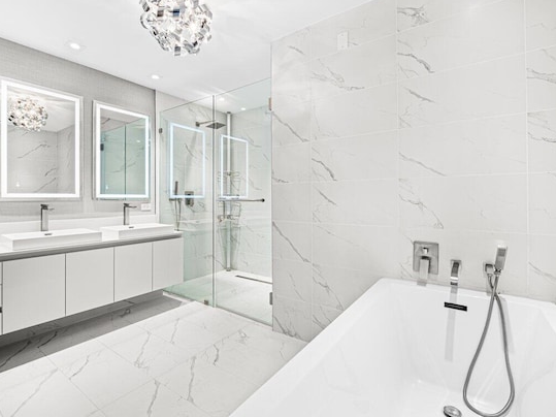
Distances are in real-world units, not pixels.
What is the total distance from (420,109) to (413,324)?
1.27m

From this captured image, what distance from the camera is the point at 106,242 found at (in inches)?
102

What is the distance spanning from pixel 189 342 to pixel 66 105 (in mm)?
2459

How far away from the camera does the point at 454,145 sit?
5.50 ft

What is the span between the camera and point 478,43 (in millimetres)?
1610

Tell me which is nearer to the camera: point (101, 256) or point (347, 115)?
point (347, 115)

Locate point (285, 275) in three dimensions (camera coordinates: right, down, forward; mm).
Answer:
(59, 546, 2395)

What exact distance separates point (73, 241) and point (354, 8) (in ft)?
9.18

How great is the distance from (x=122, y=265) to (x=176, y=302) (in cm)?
83

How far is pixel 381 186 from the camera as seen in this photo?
1.92m

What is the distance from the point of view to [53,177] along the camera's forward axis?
269cm

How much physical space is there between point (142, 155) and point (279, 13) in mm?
2201

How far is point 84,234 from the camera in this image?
98.2 inches

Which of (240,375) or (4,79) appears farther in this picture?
(4,79)

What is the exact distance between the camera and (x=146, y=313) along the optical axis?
2.98 m

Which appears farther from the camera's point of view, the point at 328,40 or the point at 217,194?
the point at 217,194

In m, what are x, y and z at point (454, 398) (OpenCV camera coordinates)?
(0.88, 0.95, 1.46)

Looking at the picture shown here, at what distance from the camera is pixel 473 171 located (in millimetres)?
1627

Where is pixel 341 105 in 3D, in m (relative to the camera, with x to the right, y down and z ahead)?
(0.46, -0.73, 2.07)

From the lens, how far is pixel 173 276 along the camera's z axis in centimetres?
317

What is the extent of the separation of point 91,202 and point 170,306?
4.43 feet

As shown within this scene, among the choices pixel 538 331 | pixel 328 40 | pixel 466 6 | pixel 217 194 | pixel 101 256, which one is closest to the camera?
pixel 538 331

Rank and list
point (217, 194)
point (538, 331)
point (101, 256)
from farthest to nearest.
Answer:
point (217, 194) → point (101, 256) → point (538, 331)
